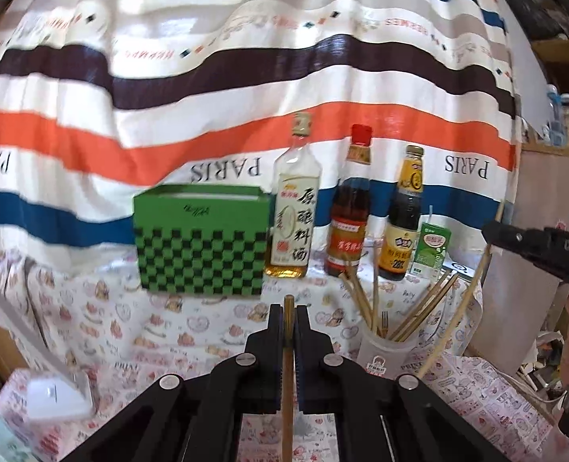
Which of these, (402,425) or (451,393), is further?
(451,393)

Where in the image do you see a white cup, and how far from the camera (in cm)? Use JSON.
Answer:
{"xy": [384, 353], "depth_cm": 31.0}

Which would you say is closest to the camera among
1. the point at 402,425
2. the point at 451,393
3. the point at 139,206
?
the point at 402,425

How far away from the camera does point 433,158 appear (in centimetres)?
40.9

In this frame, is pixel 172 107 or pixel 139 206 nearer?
pixel 139 206

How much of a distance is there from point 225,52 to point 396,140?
30.4 centimetres

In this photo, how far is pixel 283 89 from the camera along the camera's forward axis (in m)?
0.374

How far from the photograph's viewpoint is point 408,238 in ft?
1.281

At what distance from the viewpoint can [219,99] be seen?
304 millimetres

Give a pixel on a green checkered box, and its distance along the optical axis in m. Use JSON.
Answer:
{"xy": [202, 245], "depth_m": 0.293}

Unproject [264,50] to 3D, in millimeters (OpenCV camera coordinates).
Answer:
(-30, -273, 296)

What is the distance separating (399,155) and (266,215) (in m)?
0.262

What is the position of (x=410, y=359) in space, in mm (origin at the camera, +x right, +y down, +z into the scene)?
(253, 252, 392)

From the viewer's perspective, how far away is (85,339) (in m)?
0.317

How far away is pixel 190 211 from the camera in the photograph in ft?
0.911

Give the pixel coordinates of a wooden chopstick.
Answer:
(287, 401)

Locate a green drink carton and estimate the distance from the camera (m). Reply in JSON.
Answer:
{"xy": [432, 249], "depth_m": 0.424}

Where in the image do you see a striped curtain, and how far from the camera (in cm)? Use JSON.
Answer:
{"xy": [246, 82], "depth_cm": 31.3}

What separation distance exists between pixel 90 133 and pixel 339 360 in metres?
0.387

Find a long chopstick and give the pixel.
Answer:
(464, 309)

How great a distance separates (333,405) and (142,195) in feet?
0.987

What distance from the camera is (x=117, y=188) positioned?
0.999 feet

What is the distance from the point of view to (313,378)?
0.067 meters
